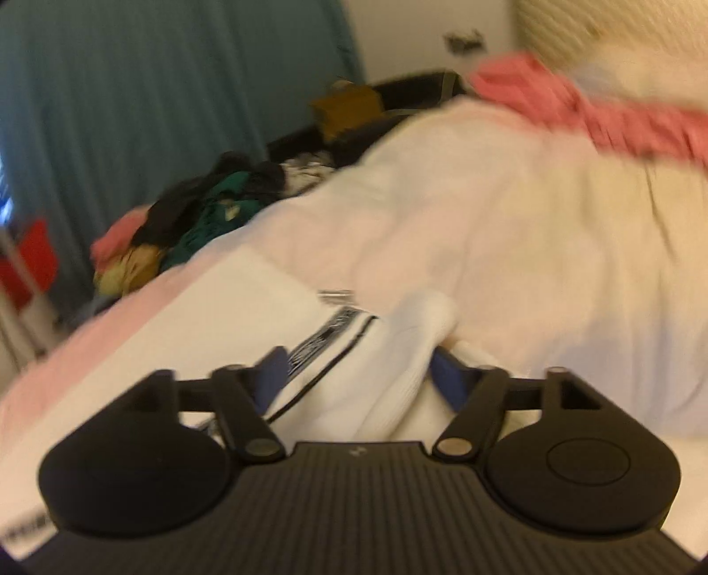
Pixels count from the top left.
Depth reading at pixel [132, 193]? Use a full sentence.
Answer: The distance between the camera and pixel [132, 193] comes out to 106.5 centimeters.
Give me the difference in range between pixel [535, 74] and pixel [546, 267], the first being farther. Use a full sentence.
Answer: Pixel [535, 74] is more remote from the camera than pixel [546, 267] by 26.0 centimeters.
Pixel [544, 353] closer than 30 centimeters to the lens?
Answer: Yes.
